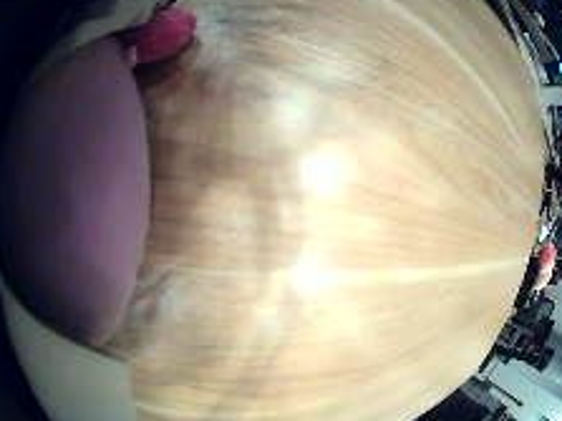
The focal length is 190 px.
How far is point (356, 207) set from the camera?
0.077 metres

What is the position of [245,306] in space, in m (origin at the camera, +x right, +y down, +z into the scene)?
(-0.017, 0.040, 0.077)

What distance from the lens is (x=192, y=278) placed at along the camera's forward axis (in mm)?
72

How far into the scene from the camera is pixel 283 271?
0.252 feet

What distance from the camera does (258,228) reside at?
0.073 metres

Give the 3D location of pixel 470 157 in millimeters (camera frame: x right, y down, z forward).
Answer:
(123, -38, 82)

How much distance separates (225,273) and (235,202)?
28 mm

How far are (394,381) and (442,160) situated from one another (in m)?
0.195

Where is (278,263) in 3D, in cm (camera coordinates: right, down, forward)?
(-0.1, 2.1, 7.6)

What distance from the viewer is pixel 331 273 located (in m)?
0.080

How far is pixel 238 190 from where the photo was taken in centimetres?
6.9

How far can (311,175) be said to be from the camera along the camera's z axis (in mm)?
72

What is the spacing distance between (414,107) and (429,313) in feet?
0.470

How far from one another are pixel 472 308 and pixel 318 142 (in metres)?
0.233

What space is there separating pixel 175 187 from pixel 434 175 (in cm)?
12.2

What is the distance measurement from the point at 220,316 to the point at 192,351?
0.098 ft

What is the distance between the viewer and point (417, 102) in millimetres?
71

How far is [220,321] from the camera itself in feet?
0.252
